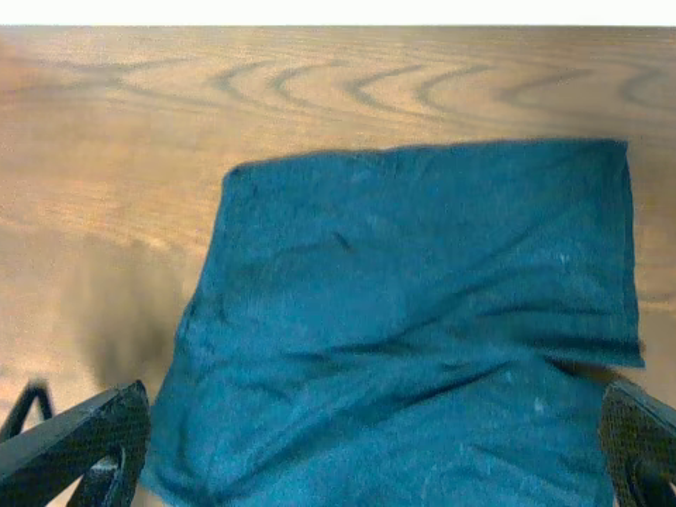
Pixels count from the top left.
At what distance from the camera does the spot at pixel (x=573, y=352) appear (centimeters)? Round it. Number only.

45

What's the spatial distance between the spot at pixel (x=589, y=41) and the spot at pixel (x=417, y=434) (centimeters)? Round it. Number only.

51

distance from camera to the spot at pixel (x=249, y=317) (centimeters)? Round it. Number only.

55

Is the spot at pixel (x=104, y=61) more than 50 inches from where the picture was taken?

no

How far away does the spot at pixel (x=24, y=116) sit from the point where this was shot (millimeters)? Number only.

750

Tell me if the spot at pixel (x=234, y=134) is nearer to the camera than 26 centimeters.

no

